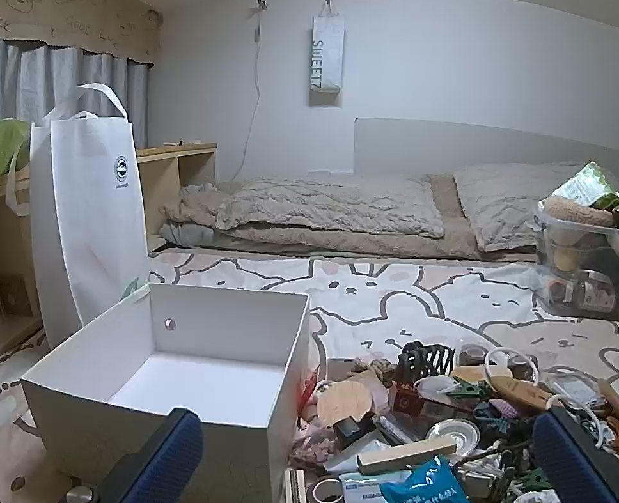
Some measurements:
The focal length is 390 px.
Operator: For the surface at (160, 87) and the surface at (332, 197), whose distance to the camera is larger?
Robot: surface at (160, 87)
Operator: From this vantage point, how far off is the surface at (496, 466)? Give it in cm.
Robot: 27.9
Operator: Checking: how far is the surface at (496, 466) from the surface at (413, 29)? Give it in cm.
Robot: 148.6
Operator: distance camera the surface at (146, 304)
Give it in cm.
Robot: 56.9
Operator: Checking: how far is the surface at (413, 29) from my camera right now? Give it in cm.
Robot: 130.4
